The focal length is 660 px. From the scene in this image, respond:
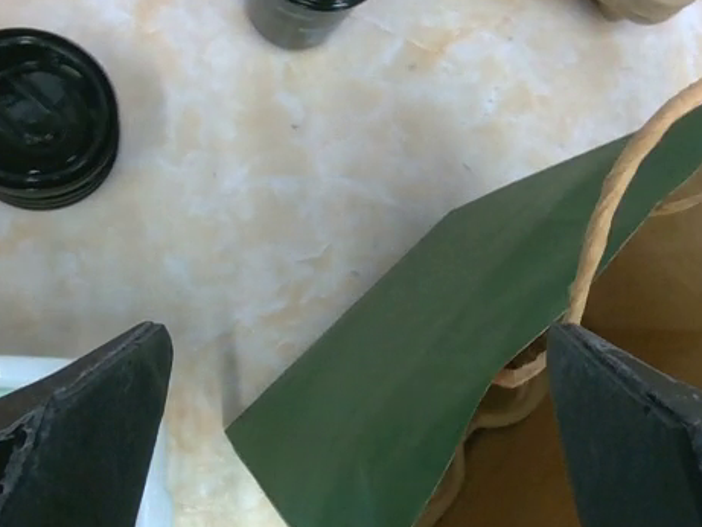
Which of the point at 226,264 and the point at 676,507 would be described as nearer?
the point at 676,507

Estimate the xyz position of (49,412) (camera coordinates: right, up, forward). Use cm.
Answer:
(-4.2, -2.1, 9.3)

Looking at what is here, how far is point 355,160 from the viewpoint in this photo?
461 millimetres

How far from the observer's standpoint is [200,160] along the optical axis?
433 millimetres

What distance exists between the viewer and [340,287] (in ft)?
1.48

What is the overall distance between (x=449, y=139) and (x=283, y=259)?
5.99 inches

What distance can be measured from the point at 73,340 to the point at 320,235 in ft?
0.56

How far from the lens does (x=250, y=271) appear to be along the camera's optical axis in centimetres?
43.5

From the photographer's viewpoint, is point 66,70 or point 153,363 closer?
point 153,363

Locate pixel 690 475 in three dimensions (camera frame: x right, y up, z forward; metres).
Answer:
(0.044, -0.027, 0.085)

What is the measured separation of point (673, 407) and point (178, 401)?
36.4 cm

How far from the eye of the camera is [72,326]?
0.40 metres

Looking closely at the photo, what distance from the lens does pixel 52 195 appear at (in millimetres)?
363

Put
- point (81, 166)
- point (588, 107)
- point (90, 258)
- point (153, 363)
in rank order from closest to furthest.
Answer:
1. point (153, 363)
2. point (81, 166)
3. point (90, 258)
4. point (588, 107)

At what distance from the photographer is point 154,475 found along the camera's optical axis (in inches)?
12.39

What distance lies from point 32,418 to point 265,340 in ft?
1.13

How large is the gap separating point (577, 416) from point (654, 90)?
19.10 inches

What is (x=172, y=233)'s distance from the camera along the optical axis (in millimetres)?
425

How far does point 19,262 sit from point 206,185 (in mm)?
123

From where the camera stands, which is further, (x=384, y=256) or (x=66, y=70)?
(x=384, y=256)

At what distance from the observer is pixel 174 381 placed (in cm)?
41.7

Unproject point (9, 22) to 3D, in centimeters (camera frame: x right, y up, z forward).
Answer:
(-21.5, 15.2, 41.0)

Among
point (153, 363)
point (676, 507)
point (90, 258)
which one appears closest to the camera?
point (676, 507)
